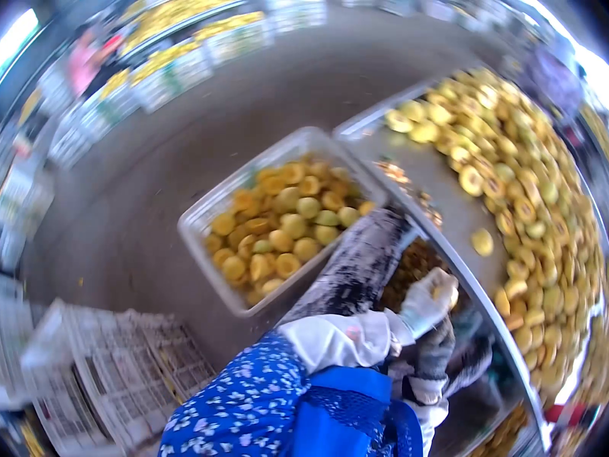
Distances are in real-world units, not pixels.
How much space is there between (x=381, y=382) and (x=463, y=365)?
0.289 metres

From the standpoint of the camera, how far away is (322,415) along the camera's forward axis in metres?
0.170

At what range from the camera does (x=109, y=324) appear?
15.19 inches

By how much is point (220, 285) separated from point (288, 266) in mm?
185

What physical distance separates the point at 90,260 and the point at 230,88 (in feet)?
4.268

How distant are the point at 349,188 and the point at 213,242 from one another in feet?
1.413

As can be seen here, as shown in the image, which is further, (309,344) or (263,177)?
(263,177)

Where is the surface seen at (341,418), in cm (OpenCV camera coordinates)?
(3.9, 18.8, 17.4)

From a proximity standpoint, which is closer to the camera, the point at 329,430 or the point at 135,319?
the point at 329,430

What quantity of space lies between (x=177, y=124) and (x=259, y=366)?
136.3cm

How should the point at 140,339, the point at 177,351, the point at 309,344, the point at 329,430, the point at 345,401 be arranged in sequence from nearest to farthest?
the point at 329,430, the point at 345,401, the point at 309,344, the point at 140,339, the point at 177,351

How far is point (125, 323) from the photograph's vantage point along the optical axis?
451 millimetres

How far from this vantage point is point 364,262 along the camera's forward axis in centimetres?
45.1

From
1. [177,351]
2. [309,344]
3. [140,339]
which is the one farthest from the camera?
[177,351]

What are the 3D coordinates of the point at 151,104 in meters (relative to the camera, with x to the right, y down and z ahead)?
(-0.970, -0.814, 1.104)

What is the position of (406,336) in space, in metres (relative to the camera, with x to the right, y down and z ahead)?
(0.155, 0.160, 0.300)

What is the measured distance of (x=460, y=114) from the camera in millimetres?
501

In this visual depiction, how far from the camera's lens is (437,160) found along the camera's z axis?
0.518 metres

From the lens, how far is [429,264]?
68.3 cm

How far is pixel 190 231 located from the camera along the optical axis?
60.7 cm

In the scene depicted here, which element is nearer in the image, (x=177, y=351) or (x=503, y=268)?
(x=503, y=268)

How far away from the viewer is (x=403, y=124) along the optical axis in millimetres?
501

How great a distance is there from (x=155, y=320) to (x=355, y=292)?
2.047ft
